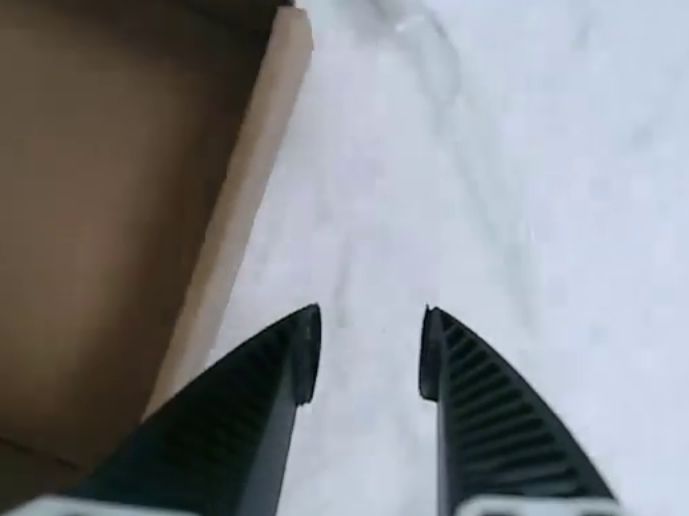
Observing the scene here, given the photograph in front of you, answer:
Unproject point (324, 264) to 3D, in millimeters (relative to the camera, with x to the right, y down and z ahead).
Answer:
(-6, 2, 193)

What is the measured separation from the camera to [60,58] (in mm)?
184

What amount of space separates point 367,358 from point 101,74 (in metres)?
0.120

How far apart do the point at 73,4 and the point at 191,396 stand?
13.6 centimetres

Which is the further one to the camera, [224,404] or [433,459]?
[433,459]

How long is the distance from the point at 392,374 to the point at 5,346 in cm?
12.4

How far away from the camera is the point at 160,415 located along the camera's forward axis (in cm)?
10.2

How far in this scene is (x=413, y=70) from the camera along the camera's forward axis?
185 mm

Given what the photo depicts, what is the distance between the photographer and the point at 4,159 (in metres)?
0.188

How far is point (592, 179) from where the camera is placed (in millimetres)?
188

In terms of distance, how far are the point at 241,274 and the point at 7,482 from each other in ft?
0.296

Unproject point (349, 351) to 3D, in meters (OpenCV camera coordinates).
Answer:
(0.002, 0.031, 0.196)

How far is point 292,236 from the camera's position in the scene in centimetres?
19.1

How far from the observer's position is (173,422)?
10.0 centimetres

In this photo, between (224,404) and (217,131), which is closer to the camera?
(224,404)

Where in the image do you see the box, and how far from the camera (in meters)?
[89,184], 0.189 meters

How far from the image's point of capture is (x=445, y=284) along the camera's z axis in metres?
0.193
